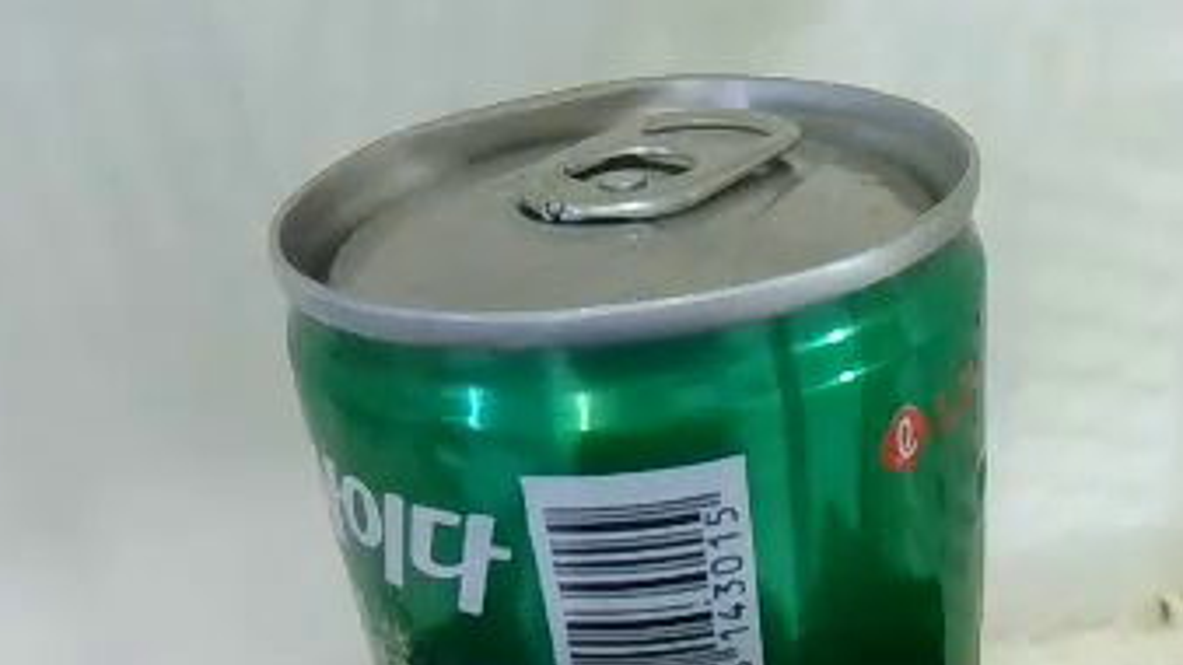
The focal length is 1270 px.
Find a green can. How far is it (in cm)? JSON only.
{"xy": [631, 341], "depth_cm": 8.3}
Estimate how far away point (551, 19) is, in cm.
18.7
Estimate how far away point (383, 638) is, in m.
0.101
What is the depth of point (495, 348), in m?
0.084
